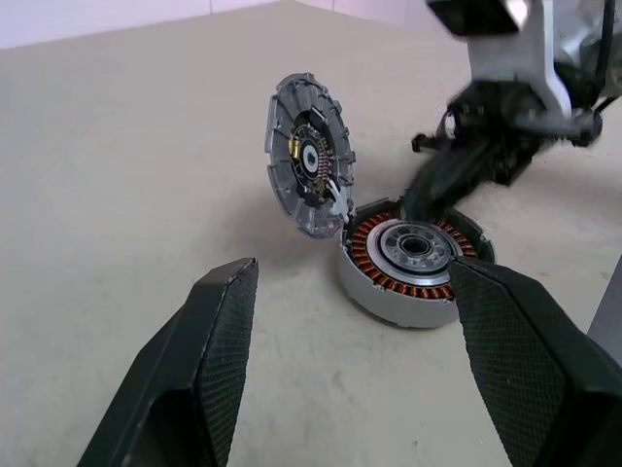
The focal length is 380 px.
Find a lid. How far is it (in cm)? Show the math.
Location: (307, 141)
Opposite edges: (299, 74), (322, 238)
Span in the image = sqrt((322 - 299)**2 + (238 - 74)**2) = 166 px
Actual span ~ 7.4 cm
Depth = focal length * actual span / span in the image = 380 * 7.4 / 166 = 16.9 cm
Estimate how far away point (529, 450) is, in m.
0.07
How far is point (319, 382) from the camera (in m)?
0.16
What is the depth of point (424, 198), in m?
0.20
